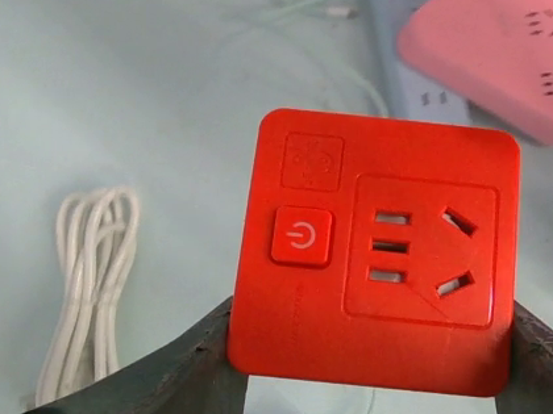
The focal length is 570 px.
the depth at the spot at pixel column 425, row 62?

Roughly 0.356 meters from the viewpoint.

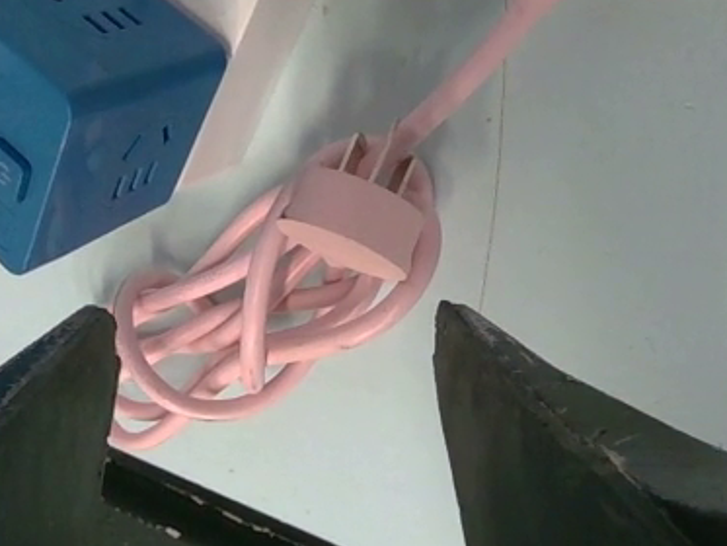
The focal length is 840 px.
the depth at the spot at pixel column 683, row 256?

Roughly 0.220 meters from the viewpoint.

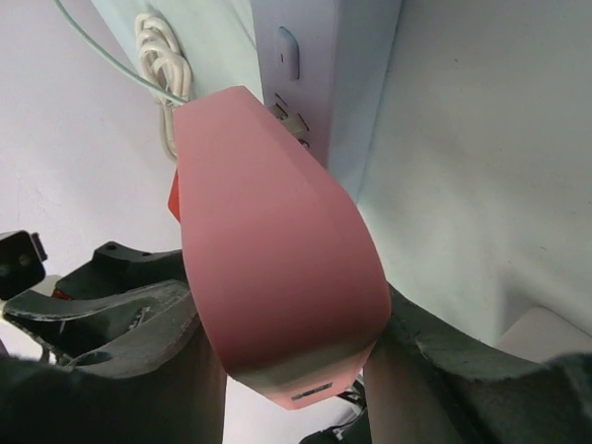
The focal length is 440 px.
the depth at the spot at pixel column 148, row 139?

Roughly 0.726 meters from the viewpoint.

